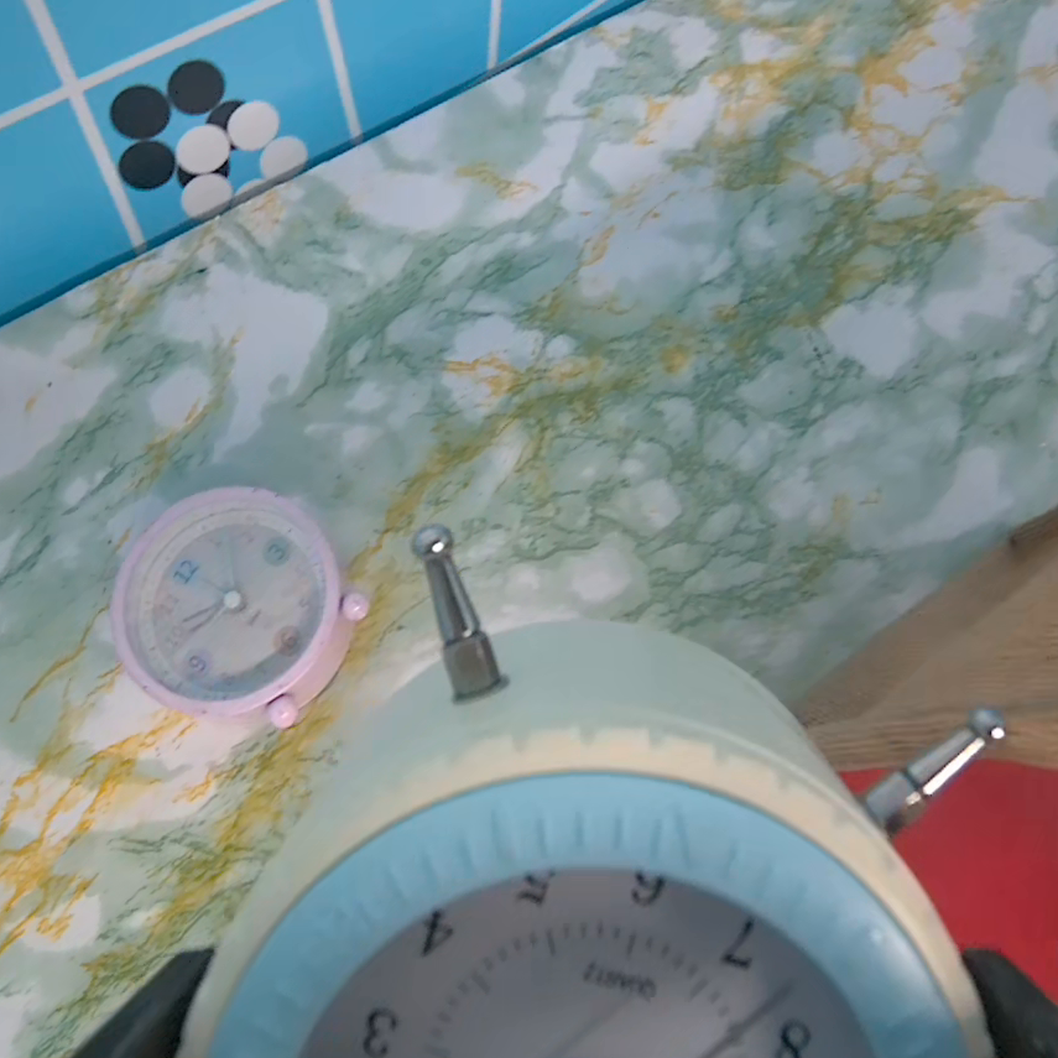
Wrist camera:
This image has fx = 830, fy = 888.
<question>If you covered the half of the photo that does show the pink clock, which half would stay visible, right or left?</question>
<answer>right</answer>
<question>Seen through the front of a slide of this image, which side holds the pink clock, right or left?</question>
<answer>left</answer>
